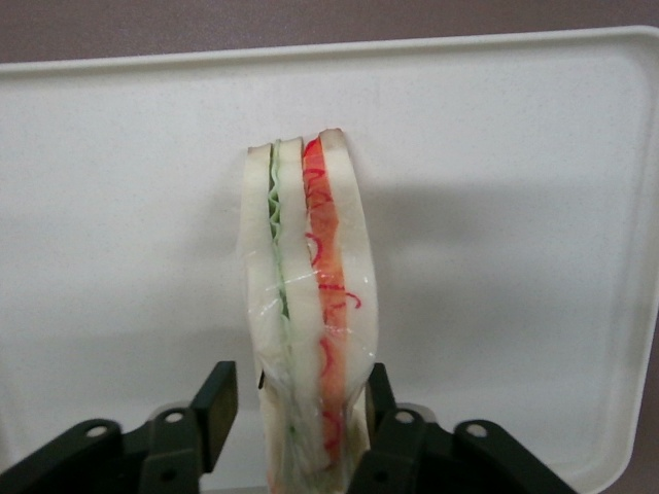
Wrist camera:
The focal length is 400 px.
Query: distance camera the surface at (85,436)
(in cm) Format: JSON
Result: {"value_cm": 10.3}
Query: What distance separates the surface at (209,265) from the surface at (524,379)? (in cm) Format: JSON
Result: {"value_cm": 19.3}
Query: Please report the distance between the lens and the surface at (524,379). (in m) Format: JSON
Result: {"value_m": 0.236}
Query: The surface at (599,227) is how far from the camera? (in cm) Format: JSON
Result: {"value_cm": 21.1}
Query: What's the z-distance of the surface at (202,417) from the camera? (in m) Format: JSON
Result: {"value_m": 0.119}
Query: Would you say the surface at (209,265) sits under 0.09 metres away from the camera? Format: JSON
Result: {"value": false}
